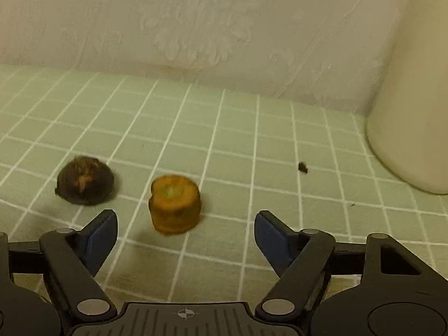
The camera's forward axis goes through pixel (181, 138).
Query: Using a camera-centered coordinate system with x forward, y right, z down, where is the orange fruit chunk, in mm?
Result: (188, -7, 39)
